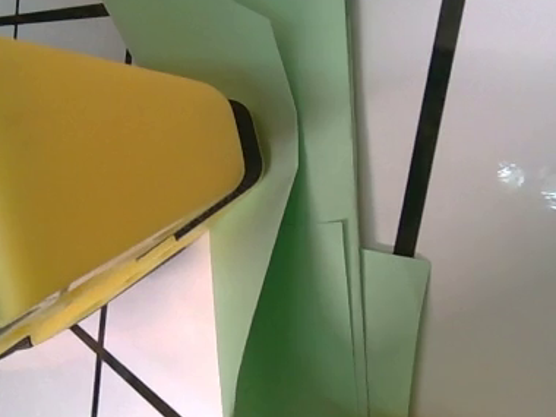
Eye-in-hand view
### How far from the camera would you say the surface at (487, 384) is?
Close to 8.1cm.

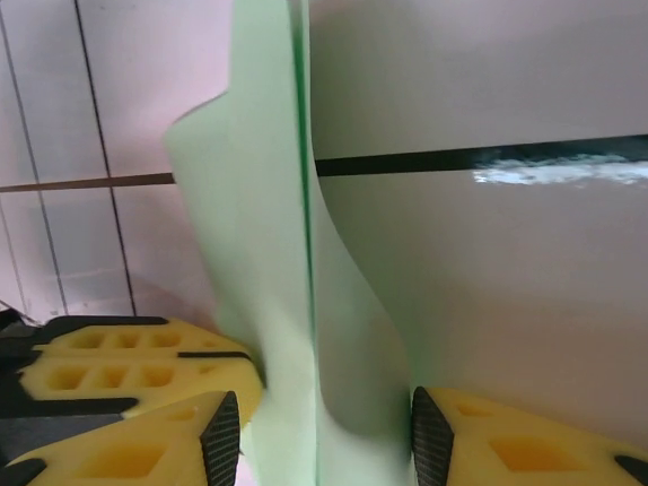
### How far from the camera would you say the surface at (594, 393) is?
Close to 7.8cm.

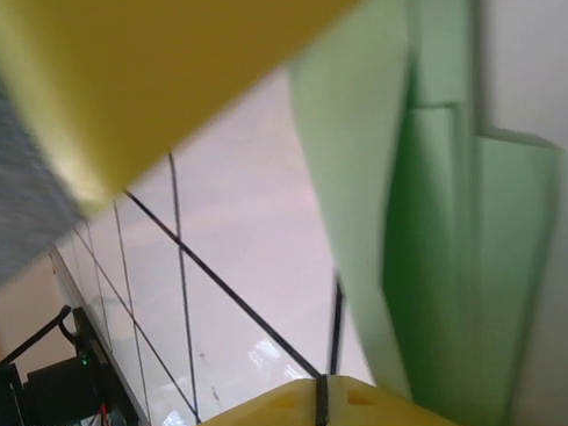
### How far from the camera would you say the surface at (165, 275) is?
Close to 22.3cm.

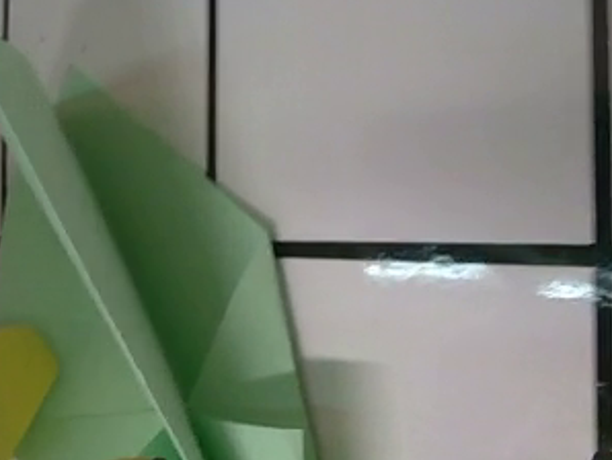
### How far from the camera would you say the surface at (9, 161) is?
Close to 26.7cm.

